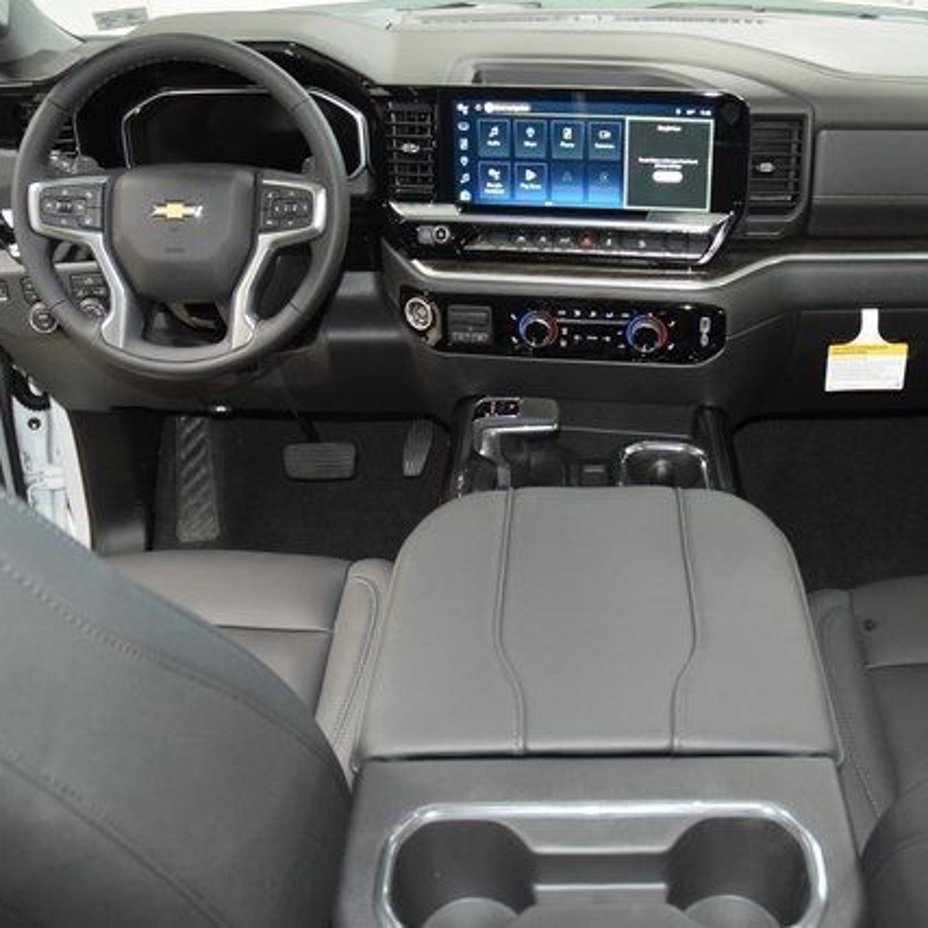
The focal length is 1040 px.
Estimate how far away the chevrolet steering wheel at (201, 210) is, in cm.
119.7
